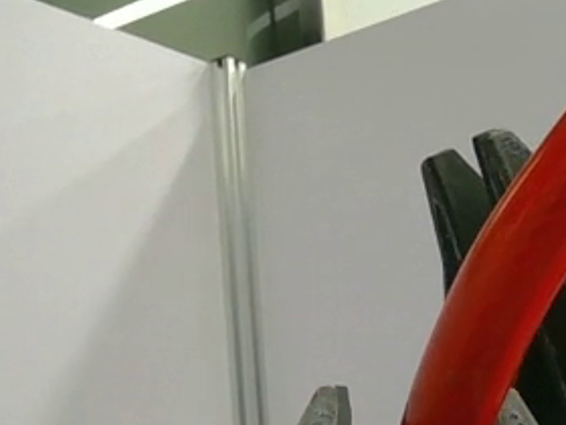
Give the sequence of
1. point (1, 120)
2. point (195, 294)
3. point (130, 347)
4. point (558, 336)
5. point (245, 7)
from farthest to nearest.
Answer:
point (245, 7) > point (195, 294) > point (130, 347) > point (1, 120) > point (558, 336)

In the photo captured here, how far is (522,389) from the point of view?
0.23 metres

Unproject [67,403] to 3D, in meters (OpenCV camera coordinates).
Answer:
(-0.195, 0.179, 0.842)

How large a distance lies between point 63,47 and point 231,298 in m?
0.31

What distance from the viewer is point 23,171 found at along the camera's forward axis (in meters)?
0.86

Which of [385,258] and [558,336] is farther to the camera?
[385,258]

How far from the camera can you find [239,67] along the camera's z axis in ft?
3.54

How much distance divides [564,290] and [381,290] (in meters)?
0.71

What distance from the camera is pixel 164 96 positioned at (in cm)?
100.5

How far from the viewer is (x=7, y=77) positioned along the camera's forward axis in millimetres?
864

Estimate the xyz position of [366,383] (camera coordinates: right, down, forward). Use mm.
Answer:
(90, 181, 915)

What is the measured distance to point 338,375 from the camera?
0.94m

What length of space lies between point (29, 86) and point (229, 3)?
119.7cm

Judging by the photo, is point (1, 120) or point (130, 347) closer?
point (1, 120)

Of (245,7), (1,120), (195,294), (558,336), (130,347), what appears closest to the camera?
(558,336)

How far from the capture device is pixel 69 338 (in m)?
0.86

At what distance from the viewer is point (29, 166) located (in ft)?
2.83

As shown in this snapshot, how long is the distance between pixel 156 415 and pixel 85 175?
25.1cm

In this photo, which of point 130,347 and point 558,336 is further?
point 130,347

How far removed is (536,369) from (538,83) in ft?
2.16

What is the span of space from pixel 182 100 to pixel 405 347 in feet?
1.23

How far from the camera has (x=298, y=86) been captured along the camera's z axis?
3.385 ft

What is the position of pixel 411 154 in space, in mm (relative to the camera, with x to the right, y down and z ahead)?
(137, -60, 919)
